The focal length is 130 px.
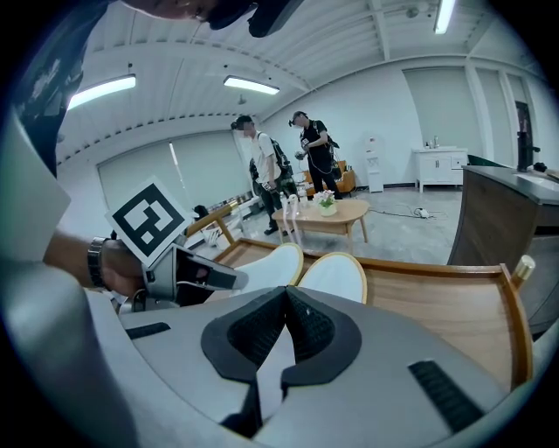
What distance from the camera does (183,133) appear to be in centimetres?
219.9

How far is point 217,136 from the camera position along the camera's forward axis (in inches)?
115.46

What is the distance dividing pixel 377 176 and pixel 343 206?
6.679 feet

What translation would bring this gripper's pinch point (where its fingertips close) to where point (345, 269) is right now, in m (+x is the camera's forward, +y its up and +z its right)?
(0.079, -0.016, 0.097)

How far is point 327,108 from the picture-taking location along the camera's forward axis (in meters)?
2.42

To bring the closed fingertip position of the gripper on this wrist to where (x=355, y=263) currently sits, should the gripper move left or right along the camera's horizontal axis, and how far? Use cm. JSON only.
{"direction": "right", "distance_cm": 11.1}

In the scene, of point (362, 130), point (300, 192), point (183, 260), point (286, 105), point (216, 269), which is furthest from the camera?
point (286, 105)

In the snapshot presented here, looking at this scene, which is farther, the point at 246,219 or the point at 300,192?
the point at 246,219

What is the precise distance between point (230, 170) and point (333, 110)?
9.807ft

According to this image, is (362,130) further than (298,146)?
No

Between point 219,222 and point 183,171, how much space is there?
326.9 cm

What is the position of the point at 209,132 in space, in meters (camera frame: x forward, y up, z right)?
(2.772, 2.377, -2.011)

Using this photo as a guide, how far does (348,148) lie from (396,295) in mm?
3345

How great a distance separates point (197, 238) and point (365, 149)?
407.5 cm

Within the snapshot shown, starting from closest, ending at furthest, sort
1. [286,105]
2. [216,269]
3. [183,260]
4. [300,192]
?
[183,260]
[216,269]
[300,192]
[286,105]

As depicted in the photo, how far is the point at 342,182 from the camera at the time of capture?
2.59 meters

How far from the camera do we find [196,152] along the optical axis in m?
2.67

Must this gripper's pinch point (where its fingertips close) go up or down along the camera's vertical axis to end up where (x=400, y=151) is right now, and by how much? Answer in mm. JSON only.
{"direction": "up", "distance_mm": 1503}

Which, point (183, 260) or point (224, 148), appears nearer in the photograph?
point (183, 260)

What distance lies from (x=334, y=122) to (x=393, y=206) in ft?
7.45

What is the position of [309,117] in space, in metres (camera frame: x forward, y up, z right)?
(2.769, 2.647, 0.588)

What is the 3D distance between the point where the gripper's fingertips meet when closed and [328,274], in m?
0.12

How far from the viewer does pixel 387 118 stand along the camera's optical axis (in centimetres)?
182.0

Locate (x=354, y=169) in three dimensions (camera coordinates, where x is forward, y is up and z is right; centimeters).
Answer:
(278.6, 127.3, 159.9)

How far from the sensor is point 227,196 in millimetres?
3372

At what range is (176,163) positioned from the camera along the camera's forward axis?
7.828ft

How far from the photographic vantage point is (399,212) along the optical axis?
1.49 metres
